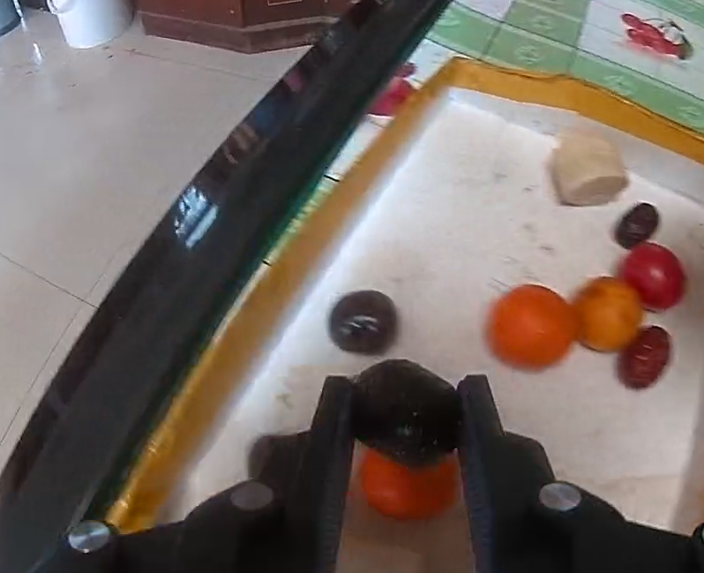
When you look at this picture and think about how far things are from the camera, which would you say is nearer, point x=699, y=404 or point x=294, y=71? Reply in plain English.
Point x=699, y=404 is closer.

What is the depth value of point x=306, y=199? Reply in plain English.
26.3cm or so.

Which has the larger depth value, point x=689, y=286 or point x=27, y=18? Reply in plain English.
That would be point x=27, y=18.

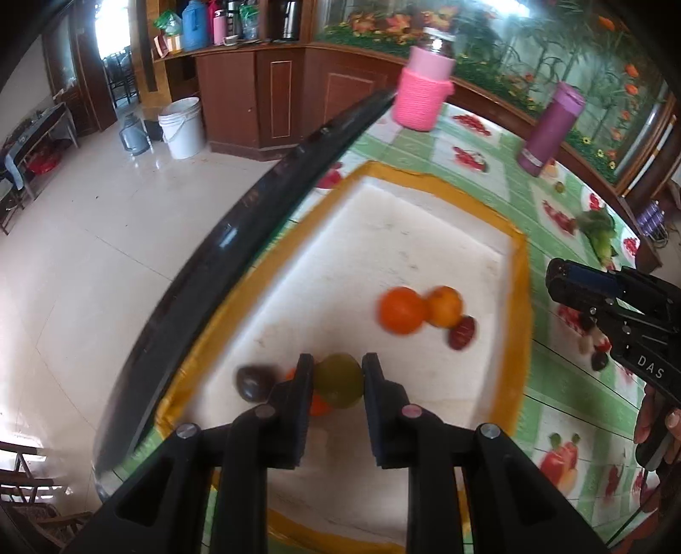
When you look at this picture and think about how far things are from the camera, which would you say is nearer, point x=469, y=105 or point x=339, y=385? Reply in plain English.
Point x=339, y=385 is closer.

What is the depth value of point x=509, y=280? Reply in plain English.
20.9cm or so.

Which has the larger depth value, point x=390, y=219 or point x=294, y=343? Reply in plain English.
That would be point x=390, y=219.

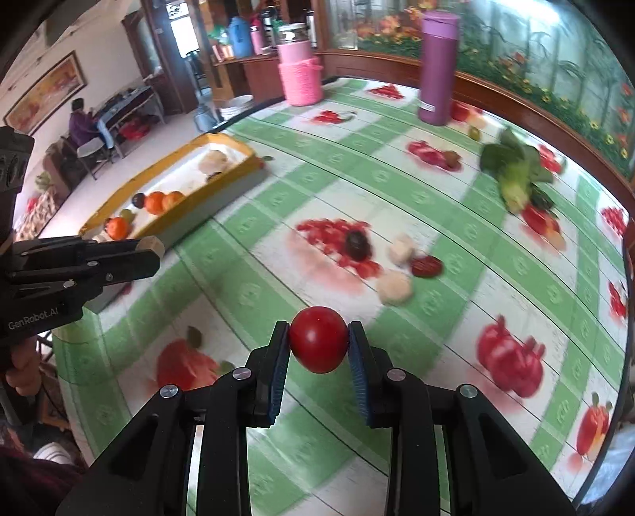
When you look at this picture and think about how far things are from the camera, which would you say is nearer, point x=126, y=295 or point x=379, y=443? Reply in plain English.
Point x=379, y=443 is closer.

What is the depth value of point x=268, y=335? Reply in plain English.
19.0cm or so.

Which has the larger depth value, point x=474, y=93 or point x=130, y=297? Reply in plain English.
That would be point x=474, y=93.

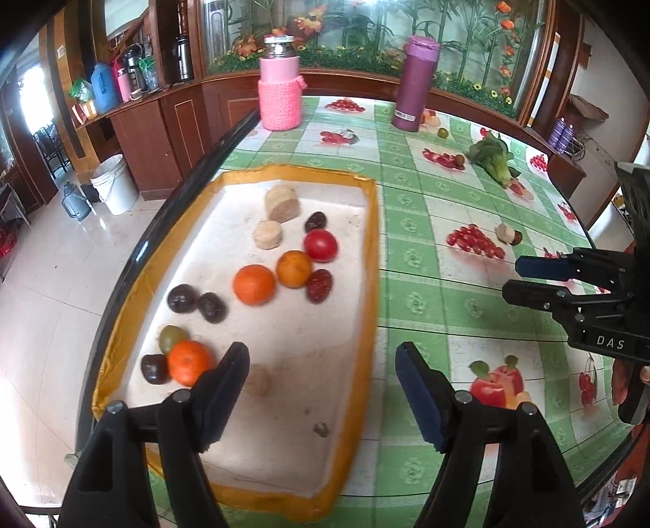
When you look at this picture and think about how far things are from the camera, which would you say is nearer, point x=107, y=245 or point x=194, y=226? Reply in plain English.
Point x=194, y=226 is closer.

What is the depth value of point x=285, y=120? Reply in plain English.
37.8cm or so.

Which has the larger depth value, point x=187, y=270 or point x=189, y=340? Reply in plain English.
That would be point x=187, y=270.

